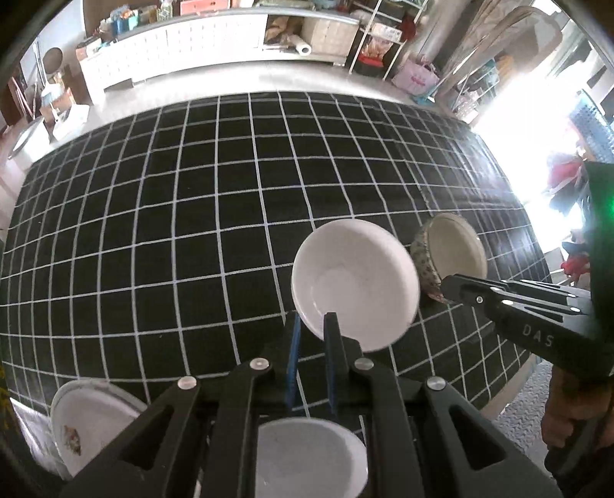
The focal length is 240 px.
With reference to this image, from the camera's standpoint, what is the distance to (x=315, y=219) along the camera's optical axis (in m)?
0.26

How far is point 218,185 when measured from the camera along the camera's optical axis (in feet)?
0.83

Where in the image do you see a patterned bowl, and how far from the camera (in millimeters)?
(451,262), 237 millimeters

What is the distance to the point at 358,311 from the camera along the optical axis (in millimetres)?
216

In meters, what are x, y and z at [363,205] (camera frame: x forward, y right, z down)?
(0.287, 0.067, -0.065)

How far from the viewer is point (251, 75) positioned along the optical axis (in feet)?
3.33

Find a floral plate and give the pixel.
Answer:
[86, 417]

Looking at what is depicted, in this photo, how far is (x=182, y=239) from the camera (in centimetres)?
22.1

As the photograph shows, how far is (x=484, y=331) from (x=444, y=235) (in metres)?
0.17

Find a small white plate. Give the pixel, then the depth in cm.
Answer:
(311, 456), 16.7 cm

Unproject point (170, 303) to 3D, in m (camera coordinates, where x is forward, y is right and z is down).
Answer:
(0.197, -0.138, 0.046)

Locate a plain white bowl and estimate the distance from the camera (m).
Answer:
(354, 283), 0.225 m

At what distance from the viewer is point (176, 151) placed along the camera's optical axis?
0.839 ft

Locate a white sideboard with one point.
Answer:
[191,50]

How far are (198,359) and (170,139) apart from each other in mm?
290

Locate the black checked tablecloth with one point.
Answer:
(172, 214)

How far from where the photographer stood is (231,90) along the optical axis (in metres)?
0.93

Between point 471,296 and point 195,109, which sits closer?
point 471,296

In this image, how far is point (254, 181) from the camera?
0.866 ft

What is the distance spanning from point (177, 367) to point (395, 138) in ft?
1.49

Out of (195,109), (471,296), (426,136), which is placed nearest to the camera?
(471,296)

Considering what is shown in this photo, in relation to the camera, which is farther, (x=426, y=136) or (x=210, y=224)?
(x=426, y=136)

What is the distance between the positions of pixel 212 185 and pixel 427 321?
303 mm
